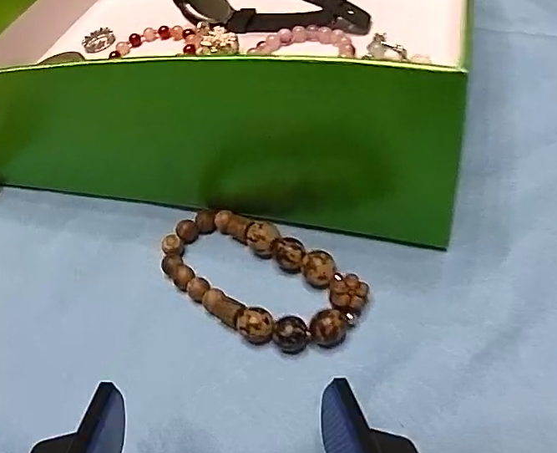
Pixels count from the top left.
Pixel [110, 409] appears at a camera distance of 0.100 meters.
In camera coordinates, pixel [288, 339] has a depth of 0.157 meters.
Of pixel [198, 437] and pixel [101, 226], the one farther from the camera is pixel [101, 226].
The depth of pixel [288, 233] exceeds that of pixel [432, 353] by 0.039 meters.
